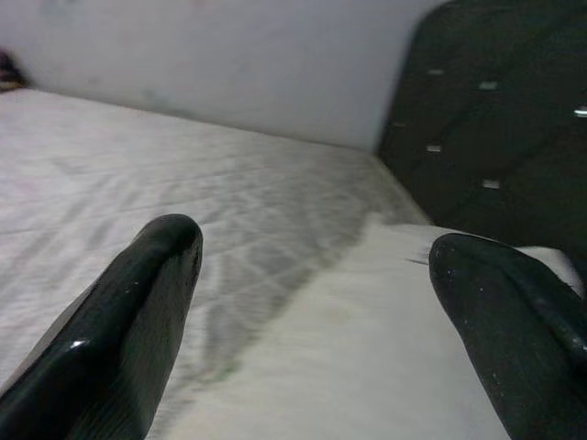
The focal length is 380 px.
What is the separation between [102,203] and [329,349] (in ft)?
1.919

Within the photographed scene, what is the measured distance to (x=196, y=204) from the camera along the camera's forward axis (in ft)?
2.623

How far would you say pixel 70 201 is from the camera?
70.6 centimetres

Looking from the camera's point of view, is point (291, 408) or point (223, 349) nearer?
point (291, 408)

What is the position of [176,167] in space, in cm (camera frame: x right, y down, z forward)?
(-30.3, -13.4, 94.2)

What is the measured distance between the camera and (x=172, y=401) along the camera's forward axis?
1.320 feet

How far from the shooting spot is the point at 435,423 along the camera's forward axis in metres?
0.263

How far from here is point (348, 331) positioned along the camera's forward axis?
1.146 feet

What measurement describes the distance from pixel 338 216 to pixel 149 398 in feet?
2.737

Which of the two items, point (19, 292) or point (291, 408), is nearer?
point (291, 408)

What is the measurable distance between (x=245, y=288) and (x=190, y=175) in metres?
0.432

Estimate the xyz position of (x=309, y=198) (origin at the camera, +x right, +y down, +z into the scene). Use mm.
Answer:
(36, -55, 956)

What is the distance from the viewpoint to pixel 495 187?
0.754 m

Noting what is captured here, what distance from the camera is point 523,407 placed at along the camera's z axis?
67mm

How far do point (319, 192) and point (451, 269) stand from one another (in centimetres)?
91.9

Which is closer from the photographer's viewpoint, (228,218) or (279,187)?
(228,218)

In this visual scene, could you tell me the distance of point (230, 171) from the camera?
99.6 centimetres

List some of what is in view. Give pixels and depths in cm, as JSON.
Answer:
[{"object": "pillow", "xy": [367, 348], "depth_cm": 32.6}]
